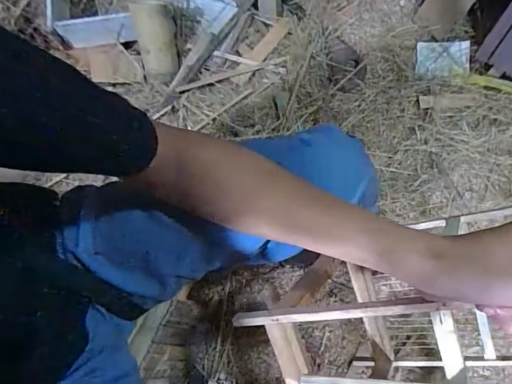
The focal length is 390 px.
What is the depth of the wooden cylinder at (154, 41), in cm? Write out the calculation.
Edges: (145, 0), (167, 83)
Actual span ≈ 20.6 cm
Span in the image = √((167 - 145)² + (83 - 0)²) = 86 px
Depth = focal length · actual span / span in the image = 390 · 20.6 / 86 = 93.4 cm
